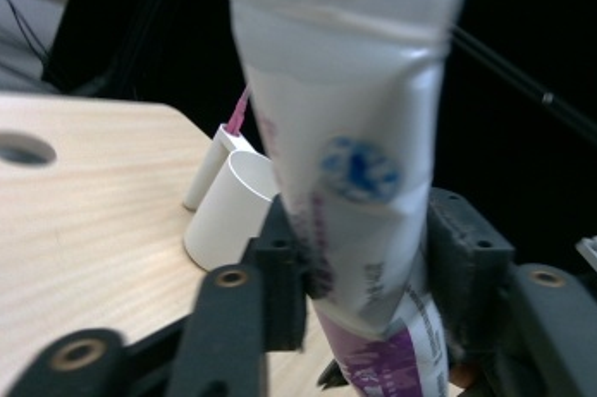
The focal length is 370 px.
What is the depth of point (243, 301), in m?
0.063
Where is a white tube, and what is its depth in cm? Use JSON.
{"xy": [344, 43], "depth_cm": 5.7}
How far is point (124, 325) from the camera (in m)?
0.250
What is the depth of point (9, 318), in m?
0.215
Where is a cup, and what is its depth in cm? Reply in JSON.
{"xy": [233, 210], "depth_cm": 30.1}
